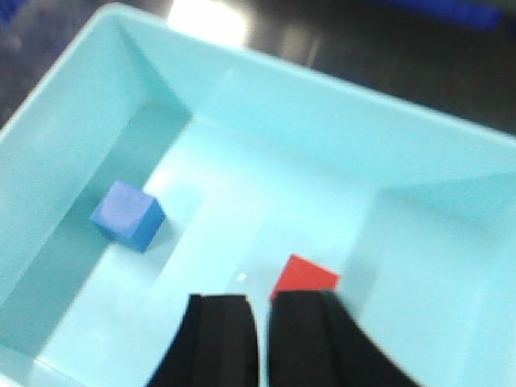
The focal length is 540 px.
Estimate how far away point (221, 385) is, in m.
0.085
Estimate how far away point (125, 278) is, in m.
0.388
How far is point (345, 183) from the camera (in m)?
0.418
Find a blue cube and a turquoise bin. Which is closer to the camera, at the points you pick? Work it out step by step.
Blue cube: pixel (128, 215), depth: about 37.3 cm
Turquoise bin: pixel (270, 159), depth: about 43.1 cm
Depths: 37.3 < 43.1
Answer: blue cube
